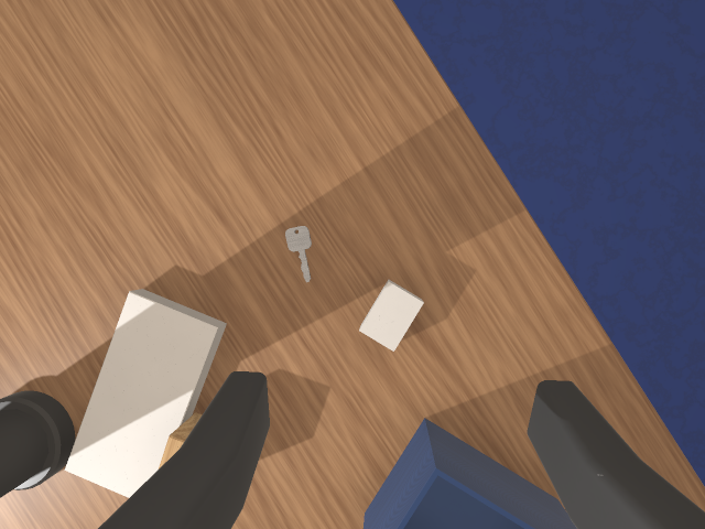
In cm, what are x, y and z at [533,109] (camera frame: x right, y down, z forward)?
(55.1, -47.0, 115.9)

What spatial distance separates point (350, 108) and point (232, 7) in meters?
0.143

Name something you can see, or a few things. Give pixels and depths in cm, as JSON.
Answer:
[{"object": "box", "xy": [143, 390], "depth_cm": 36.3}, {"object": "block", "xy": [391, 315], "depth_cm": 33.6}, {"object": "key", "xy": [300, 246], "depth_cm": 36.1}]

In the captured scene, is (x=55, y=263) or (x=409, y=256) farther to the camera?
(x=55, y=263)

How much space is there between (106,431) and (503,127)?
3.946ft

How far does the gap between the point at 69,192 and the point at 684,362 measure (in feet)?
5.061

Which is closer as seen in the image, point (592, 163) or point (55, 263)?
point (55, 263)

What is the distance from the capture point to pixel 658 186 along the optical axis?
3.728 feet

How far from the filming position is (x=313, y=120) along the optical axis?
0.359 meters

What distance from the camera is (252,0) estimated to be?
0.359 metres

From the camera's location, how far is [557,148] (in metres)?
1.158

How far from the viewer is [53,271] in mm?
388

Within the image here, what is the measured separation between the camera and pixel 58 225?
385mm

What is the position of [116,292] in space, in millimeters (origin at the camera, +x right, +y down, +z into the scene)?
(-226, 27, 383)

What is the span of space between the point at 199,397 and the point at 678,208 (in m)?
1.388

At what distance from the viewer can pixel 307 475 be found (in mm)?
374

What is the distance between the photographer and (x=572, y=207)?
116.1 centimetres

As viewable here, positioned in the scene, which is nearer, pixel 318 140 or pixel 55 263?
pixel 318 140
